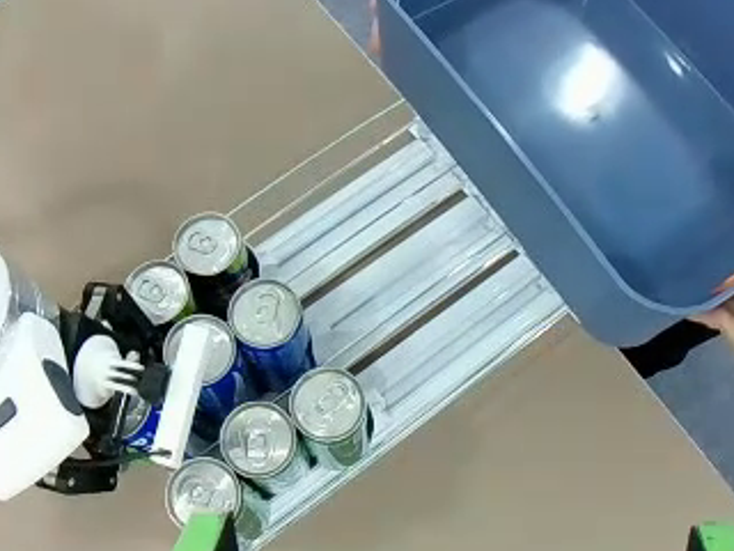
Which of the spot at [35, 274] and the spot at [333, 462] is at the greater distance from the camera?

spot at [35, 274]

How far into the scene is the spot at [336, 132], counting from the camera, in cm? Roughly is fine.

79

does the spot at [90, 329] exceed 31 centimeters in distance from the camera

Yes.

